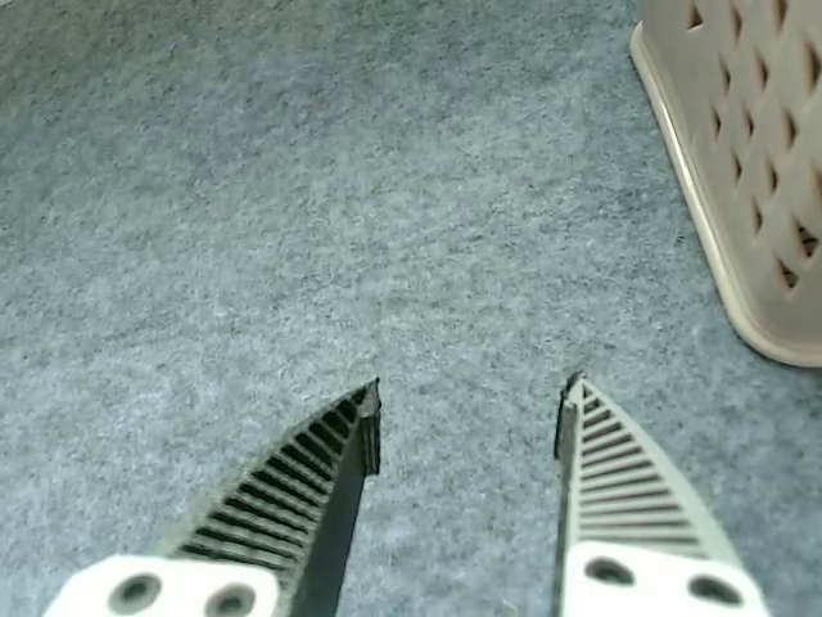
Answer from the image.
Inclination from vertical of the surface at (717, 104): 0 degrees
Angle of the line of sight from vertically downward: 31 degrees
